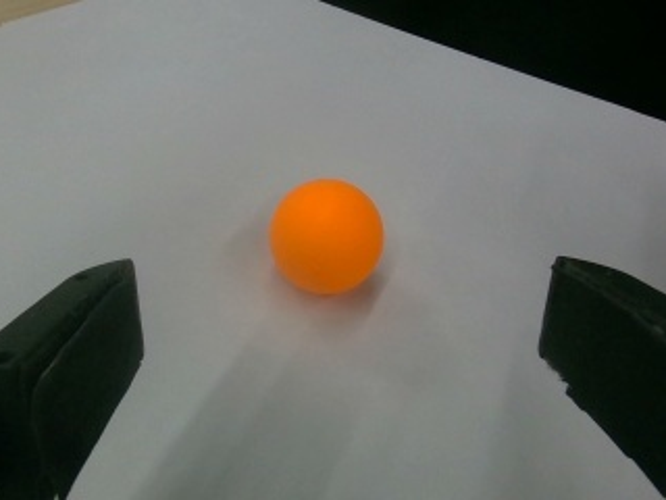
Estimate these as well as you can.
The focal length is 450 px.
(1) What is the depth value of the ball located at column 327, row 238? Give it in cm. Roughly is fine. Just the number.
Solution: 14
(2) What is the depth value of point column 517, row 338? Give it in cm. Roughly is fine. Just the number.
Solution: 17
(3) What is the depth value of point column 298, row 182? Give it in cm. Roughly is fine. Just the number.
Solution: 21
